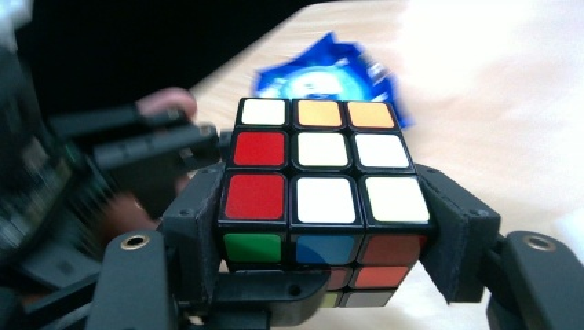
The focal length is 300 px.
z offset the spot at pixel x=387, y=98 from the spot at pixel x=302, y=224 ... 178 mm
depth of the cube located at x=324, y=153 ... 82 mm
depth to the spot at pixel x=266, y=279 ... 73 mm
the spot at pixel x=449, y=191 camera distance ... 72 mm
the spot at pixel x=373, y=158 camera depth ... 82 mm
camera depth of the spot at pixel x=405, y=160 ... 82 mm
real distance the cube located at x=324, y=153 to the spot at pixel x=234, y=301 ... 45 mm
